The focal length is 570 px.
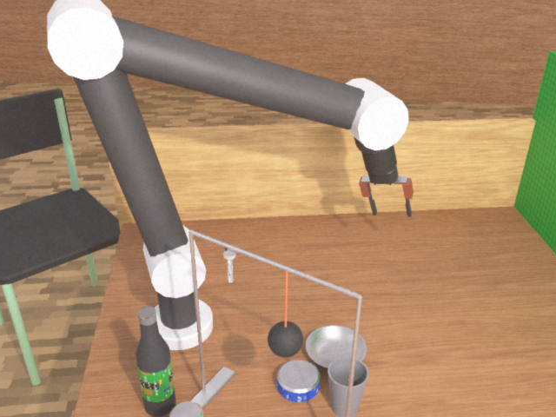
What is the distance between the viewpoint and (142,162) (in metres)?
1.013

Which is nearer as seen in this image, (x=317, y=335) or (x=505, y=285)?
(x=317, y=335)

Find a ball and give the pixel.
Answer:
(285,339)

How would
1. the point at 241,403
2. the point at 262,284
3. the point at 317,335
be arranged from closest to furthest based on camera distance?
1. the point at 241,403
2. the point at 317,335
3. the point at 262,284

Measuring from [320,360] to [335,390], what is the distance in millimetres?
155

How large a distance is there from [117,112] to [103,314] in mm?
562

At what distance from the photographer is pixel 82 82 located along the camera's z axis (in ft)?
3.023

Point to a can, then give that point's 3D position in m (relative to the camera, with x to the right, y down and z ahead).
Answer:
[298,380], at (0.040, 0.335, 1.106)

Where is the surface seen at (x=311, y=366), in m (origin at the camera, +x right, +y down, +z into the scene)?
(0.067, 0.316, 1.138)

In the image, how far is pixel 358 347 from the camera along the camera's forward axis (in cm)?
121.2

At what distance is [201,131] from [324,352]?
2.219ft

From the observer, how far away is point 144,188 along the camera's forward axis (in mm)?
1037

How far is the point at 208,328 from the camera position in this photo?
4.078ft

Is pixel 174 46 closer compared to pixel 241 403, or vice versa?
pixel 174 46

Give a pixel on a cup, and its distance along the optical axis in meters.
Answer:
[342,377], 1.095 meters

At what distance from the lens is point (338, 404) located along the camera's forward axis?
1055 millimetres

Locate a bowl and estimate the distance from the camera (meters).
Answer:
[333,345], 1.231 meters

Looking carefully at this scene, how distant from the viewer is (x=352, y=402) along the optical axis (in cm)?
104.4

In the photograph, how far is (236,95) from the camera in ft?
3.273

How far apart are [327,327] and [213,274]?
13.93 inches

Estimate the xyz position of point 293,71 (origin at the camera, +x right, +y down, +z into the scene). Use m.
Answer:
(0.028, -0.247, 1.028)
